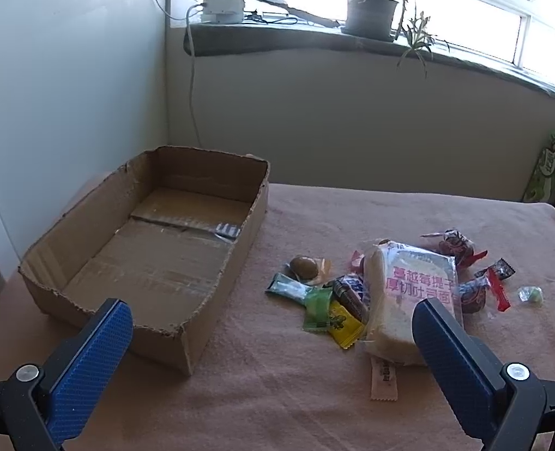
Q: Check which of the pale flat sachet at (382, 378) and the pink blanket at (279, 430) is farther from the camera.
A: The pale flat sachet
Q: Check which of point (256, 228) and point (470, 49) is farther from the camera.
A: Point (470, 49)
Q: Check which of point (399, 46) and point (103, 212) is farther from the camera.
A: Point (399, 46)
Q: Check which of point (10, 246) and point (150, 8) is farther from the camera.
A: Point (150, 8)
